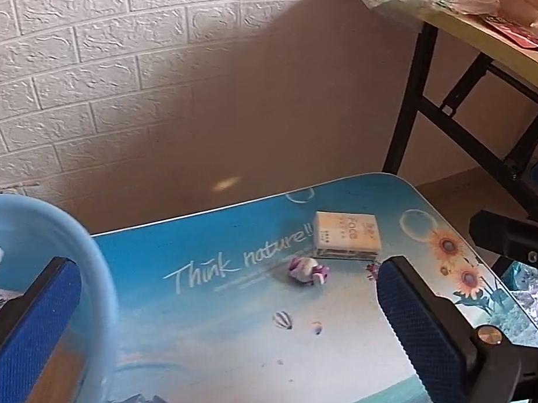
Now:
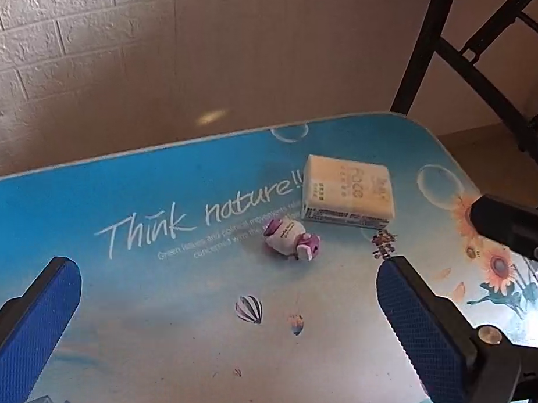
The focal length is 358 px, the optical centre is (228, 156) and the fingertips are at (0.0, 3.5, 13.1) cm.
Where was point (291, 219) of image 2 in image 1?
[306, 257]
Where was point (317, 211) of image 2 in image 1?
[325, 250]
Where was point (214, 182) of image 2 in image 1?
[247, 235]
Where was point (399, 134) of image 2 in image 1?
[386, 188]
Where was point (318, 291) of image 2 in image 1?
[331, 305]
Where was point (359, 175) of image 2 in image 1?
[353, 222]
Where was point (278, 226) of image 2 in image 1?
[297, 263]
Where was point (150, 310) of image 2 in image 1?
[212, 326]
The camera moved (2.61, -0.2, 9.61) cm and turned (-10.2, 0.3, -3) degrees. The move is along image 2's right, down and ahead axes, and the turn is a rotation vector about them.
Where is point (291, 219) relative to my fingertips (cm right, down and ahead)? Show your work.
In image 1: (306, 257)
Lens distortion: too large to triangulate
Estimated depth ≈ 22.4 cm
Right of the camera = (x − centre x) × depth ÷ focal length = (291 − 228) × 22.4 ÷ 358 = 3.9 cm
Down from the camera = (y − centre y) × depth ÷ focal length = (219 − 156) × 22.4 ÷ 358 = 3.9 cm
From the fingertips = (right, down, depth) − fingertips = (3.9, 3.9, 22.4) − (0.0, 3.5, 13.1) = (3.9, 0.4, 9.3) cm
Is that point where the fingertips would close? no
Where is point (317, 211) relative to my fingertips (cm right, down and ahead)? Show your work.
In image 1: (325, 250)
Lens distortion: too large to triangulate
Estimated depth ≈ 23.0 cm
Right of the camera ≈ 5.9 cm
Down from the camera ≈ 3.6 cm
From the fingertips = (right, down, depth) − fingertips = (5.9, 3.6, 23.0) − (0.0, 3.5, 13.1) = (5.9, 0.1, 9.9) cm
Is that point where the fingertips would close? no
